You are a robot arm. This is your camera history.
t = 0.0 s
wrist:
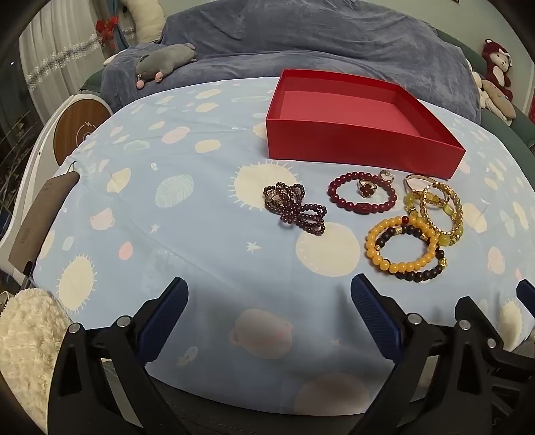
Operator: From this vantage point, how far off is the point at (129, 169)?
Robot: Approximately 233 mm.
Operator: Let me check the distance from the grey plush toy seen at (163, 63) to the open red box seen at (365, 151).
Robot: Looks like 1157 mm.
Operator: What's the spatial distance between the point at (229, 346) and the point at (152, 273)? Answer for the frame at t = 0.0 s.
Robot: They're about 84 mm apart.
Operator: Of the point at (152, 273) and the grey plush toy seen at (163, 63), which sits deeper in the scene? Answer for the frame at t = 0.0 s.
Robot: The grey plush toy seen at (163, 63) is farther.
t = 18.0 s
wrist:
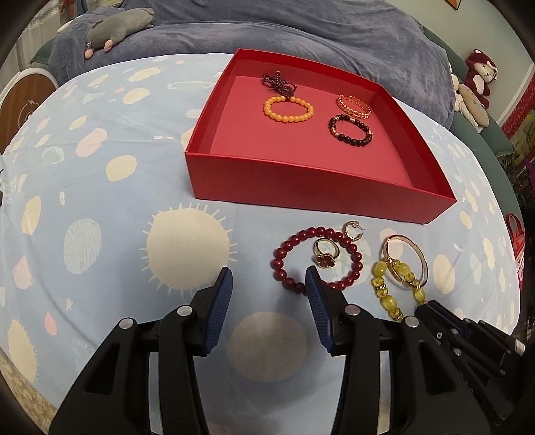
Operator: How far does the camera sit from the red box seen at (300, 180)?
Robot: I'd estimate 128 mm.
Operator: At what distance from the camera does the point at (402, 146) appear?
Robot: Roughly 223 mm.
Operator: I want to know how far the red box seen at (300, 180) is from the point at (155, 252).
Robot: Approximately 109 mm.
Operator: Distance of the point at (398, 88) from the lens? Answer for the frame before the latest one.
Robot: The depth is 288 mm.
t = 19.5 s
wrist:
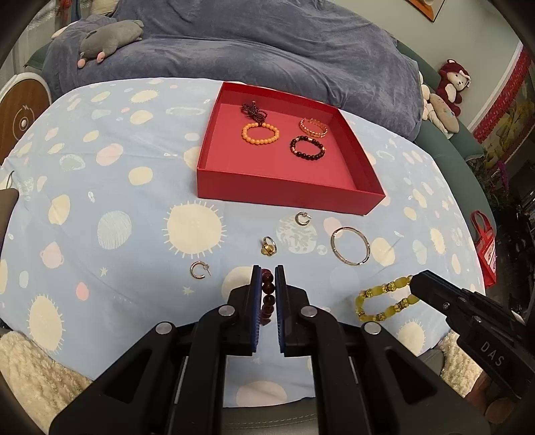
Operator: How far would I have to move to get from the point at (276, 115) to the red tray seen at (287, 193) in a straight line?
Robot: About 220 mm apart.
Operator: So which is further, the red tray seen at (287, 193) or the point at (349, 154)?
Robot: The point at (349, 154), by depth.
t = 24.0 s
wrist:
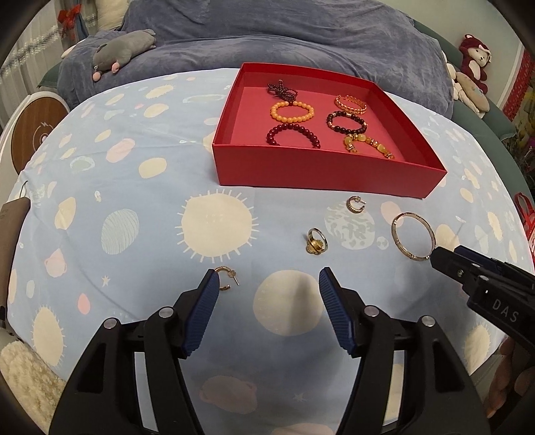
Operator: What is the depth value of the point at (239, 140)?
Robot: The camera is 222 mm from the point at (239, 140).
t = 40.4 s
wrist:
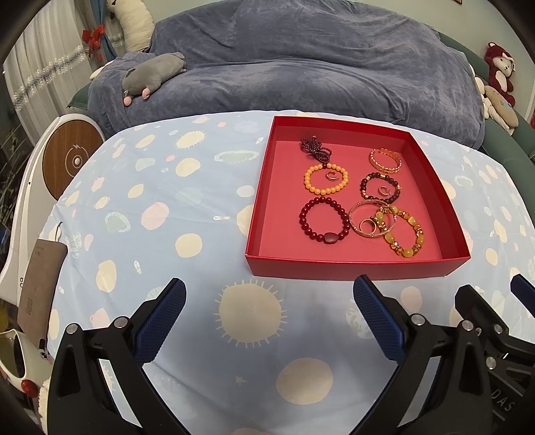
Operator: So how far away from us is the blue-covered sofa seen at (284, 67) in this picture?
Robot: Its depth is about 770 mm.
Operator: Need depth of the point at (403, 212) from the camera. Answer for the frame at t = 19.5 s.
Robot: That's 323 mm.
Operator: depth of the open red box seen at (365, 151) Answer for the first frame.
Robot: 187 mm, roughly.
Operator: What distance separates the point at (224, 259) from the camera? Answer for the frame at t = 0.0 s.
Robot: That's 149 mm.
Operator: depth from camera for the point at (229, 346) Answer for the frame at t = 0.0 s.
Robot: Roughly 109 mm.
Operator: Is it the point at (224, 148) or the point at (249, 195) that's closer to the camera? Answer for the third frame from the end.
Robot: Closer: the point at (249, 195)
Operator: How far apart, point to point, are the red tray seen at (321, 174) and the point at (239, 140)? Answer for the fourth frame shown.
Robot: I'd say 106 mm.
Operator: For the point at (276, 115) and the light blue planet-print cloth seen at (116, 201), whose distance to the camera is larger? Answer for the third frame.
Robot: It's the point at (276, 115).
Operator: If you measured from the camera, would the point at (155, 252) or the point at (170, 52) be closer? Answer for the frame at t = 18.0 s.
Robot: the point at (155, 252)
